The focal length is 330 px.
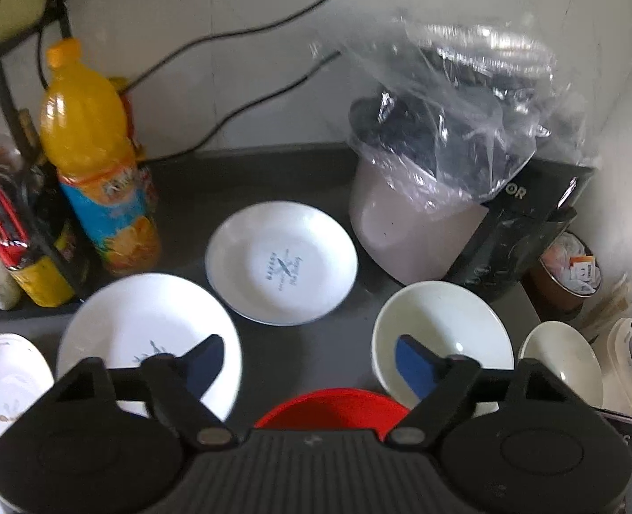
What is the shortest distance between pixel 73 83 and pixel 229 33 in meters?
0.204

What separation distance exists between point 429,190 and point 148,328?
0.326 meters

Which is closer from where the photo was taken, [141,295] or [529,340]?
[529,340]

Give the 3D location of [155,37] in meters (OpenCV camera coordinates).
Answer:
(-0.192, -0.266, 0.297)

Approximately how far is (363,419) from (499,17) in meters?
0.566

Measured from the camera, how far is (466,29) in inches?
10.57

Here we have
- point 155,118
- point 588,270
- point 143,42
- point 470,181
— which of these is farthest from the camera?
point 588,270

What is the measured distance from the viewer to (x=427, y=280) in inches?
13.93

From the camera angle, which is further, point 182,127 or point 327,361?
point 182,127

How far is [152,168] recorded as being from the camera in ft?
1.447

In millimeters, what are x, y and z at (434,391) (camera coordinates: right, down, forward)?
(31, 35, 77)

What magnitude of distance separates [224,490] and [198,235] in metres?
0.419

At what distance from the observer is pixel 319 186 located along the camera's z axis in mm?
502

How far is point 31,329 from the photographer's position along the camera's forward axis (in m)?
0.312

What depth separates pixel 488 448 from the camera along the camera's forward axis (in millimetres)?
51

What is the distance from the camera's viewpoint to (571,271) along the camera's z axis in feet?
2.042

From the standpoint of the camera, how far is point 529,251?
273 millimetres

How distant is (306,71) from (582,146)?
344 mm

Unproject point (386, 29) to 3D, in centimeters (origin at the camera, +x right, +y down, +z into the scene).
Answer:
(7.0, -22.5, 26.4)

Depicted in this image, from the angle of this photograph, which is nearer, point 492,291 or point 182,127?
point 492,291

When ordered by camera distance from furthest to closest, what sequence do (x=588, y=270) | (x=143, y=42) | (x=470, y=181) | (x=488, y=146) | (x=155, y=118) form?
1. (x=588, y=270)
2. (x=155, y=118)
3. (x=143, y=42)
4. (x=470, y=181)
5. (x=488, y=146)

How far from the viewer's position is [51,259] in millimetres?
251

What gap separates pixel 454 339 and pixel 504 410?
30.3 centimetres
